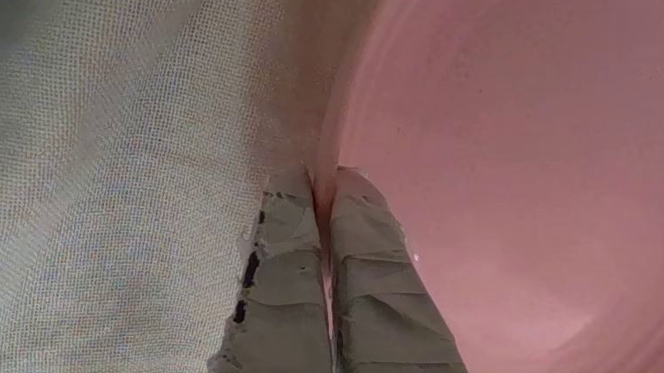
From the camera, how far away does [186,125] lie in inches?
4.63

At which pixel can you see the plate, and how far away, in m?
(588, 160), 0.188 m

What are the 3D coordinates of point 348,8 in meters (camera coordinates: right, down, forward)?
(0.003, -0.039, 0.128)

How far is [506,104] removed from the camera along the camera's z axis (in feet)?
0.545

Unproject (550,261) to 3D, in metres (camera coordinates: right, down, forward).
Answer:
(0.071, 0.025, 0.194)

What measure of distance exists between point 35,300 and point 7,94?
42mm

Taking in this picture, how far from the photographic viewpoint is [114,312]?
0.120 metres

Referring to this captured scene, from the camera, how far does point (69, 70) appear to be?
0.104m

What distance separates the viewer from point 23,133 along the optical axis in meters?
0.102

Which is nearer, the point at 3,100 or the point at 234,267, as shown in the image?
the point at 3,100

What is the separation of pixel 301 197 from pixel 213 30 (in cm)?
3.9

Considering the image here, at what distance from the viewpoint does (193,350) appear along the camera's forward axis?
131 mm

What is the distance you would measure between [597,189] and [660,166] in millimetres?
27

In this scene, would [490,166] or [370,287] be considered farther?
[490,166]

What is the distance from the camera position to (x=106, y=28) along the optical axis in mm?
105

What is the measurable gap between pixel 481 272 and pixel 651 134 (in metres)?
0.073

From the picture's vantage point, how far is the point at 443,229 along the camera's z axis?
0.168 meters
